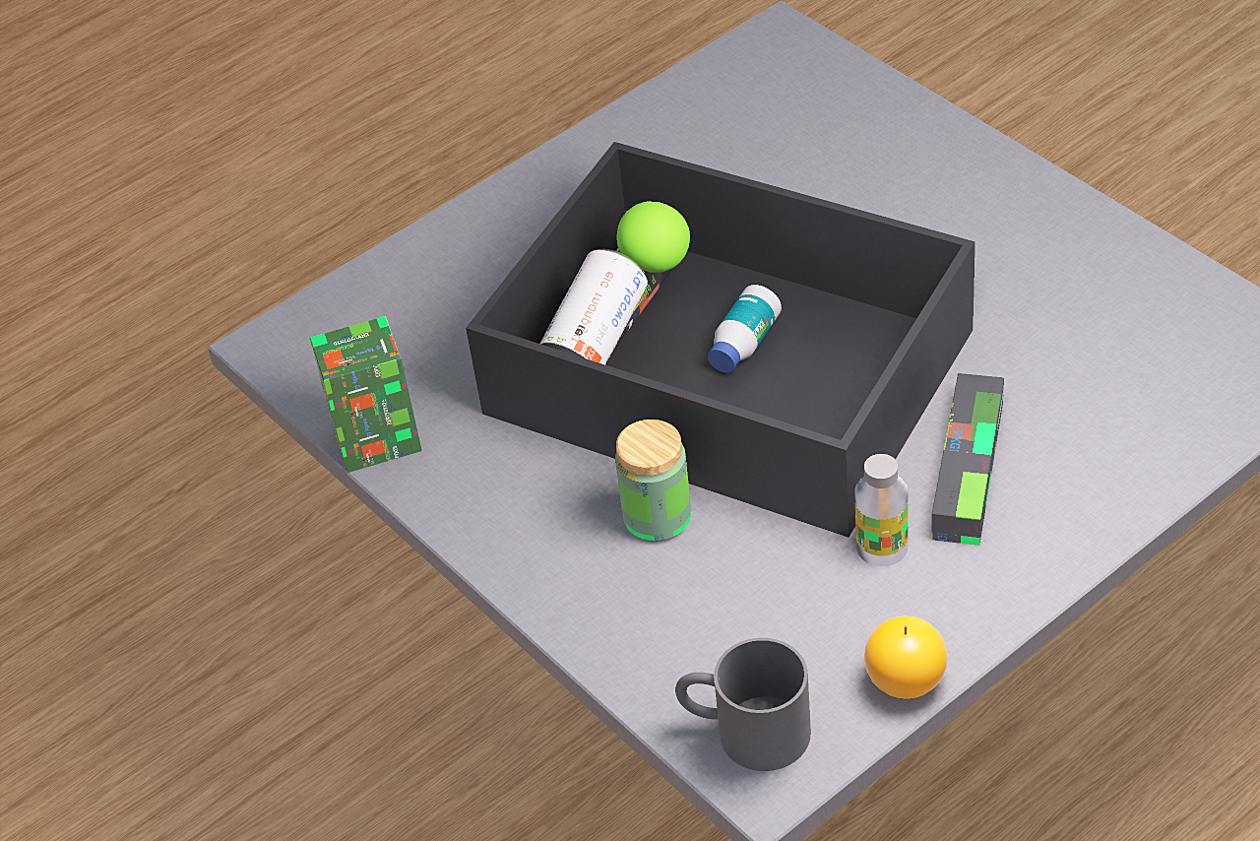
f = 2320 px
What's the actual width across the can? Roughly 0.06 m.
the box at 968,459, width About 0.05 m, judging by the image.
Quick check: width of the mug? About 0.09 m, judging by the image.
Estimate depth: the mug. It's about 2.04 m away.
